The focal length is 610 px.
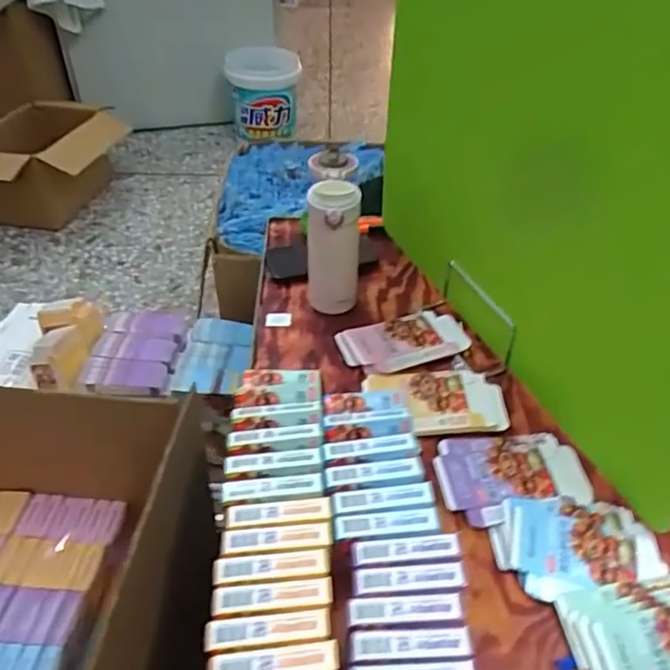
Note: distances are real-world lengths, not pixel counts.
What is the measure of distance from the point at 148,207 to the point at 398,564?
82.32 inches

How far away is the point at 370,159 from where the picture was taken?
1.446 m

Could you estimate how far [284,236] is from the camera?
1.059 m

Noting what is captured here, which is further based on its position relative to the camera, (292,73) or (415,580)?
(292,73)

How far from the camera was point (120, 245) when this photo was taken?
7.127 feet

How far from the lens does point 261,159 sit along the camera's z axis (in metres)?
1.447

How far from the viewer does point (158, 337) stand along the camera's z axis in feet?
3.734

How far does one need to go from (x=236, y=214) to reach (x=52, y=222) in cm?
143.8

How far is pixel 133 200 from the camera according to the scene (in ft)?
7.955

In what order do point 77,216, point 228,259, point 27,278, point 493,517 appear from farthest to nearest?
point 77,216 > point 27,278 > point 228,259 > point 493,517

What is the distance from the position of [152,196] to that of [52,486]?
1684 millimetres

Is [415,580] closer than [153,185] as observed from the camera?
Yes

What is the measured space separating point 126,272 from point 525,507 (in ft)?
5.717

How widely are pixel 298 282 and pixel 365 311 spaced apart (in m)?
0.118

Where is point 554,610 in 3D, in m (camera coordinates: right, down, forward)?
(0.202, 0.254, 0.568)

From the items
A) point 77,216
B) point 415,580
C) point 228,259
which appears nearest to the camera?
point 415,580

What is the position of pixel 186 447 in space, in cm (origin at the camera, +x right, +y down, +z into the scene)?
(-22.3, 16.8, 94.6)

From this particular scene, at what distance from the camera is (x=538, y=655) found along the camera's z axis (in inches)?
21.22

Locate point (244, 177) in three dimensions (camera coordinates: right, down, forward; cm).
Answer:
(-19.9, -34.7, 135.2)

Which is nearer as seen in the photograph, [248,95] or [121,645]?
[121,645]

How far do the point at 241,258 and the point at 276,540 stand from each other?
680 mm

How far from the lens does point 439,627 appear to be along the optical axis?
0.493m

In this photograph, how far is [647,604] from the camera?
0.555 meters
